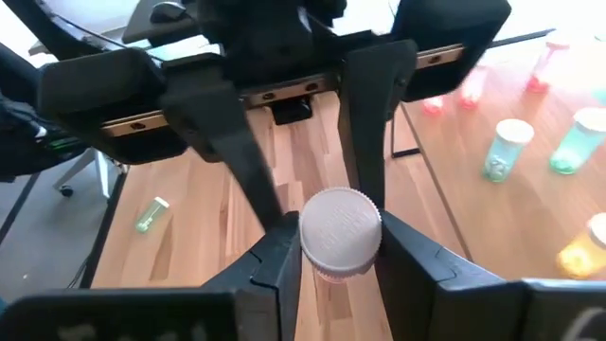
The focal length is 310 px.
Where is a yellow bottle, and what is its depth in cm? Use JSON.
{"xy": [581, 257], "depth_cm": 23.1}
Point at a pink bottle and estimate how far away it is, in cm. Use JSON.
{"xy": [556, 44], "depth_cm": 31.3}
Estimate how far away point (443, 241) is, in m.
0.422
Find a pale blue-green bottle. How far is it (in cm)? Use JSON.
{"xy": [583, 138], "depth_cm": 25.4}
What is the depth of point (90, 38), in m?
0.540
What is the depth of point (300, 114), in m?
0.168
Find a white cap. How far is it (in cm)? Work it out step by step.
Position in the image: (339, 219)
Endpoints: (340, 188), (340, 278)
Size in the image = 278 - 188 = 90 px
Real size: about 2.7 cm
Depth = focal length * real size / size in the image = 310 * 2.7 / 90 = 9.3 cm
